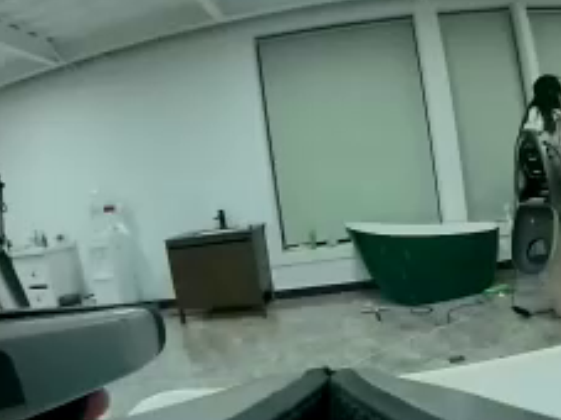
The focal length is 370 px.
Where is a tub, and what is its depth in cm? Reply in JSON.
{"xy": [416, 265], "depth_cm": 366.2}
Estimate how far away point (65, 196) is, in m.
4.750
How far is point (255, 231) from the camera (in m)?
4.337
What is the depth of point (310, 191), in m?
4.731
